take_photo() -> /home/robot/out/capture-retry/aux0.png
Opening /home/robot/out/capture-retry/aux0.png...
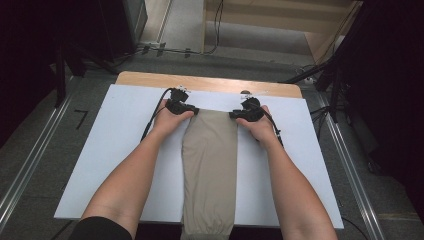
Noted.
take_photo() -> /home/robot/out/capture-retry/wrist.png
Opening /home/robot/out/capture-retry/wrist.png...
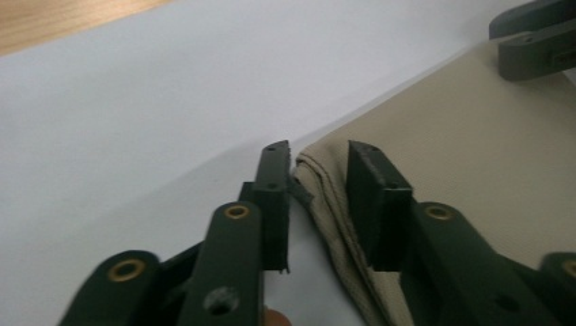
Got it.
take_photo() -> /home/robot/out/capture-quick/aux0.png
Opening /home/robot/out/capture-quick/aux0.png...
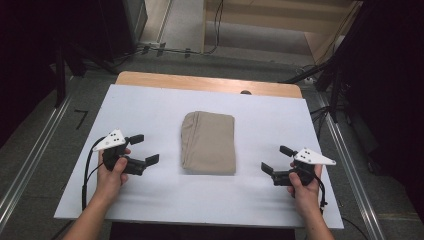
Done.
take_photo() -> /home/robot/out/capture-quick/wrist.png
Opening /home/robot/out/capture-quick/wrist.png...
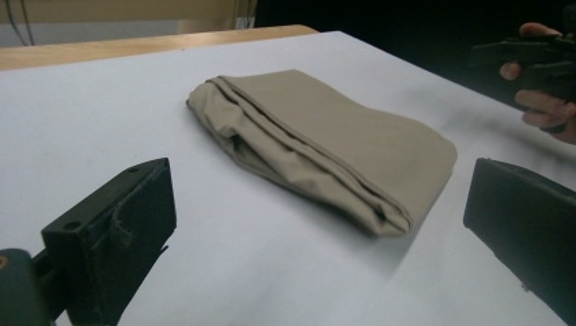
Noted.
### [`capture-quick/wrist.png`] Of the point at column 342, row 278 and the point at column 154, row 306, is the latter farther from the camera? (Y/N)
N

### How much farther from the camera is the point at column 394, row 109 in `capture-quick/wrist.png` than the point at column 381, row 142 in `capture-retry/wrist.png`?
28.2 centimeters

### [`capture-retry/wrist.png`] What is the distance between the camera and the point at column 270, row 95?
13.0 centimeters

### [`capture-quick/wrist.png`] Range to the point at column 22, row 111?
23.3 centimeters

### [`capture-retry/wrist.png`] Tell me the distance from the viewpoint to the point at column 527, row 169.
12.8 centimeters

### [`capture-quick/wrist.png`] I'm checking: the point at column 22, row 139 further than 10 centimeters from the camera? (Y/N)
Y

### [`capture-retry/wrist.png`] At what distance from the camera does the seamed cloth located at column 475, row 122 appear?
13.8 centimeters

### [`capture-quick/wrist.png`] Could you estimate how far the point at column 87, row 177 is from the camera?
19.8 centimeters

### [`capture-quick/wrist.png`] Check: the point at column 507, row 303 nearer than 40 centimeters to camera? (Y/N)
Y

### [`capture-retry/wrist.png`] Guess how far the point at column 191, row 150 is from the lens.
11.2 centimeters

